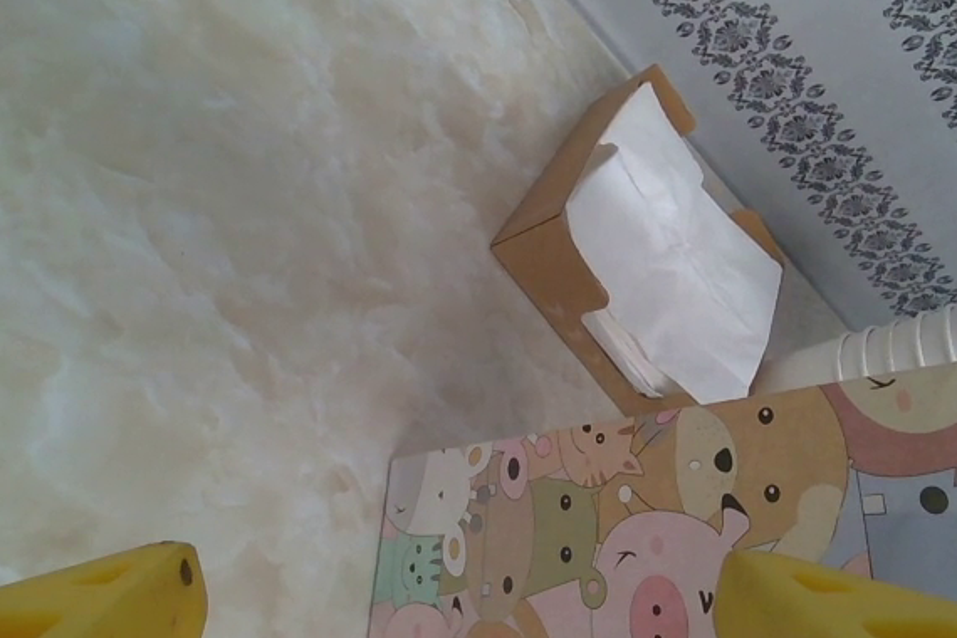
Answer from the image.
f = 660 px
Query: The cartoon-printed bag seen at (x=601, y=635): left or right of the hand?
Result: right
Query: up or down in the cam view to aim at the cartoon-printed bag seen at (x=601, y=635)
Result: down
Query: How far forward until the jaws are level with the cartoon-printed bag seen at (x=601, y=635) (cm)?
Result: 7.3 centimetres
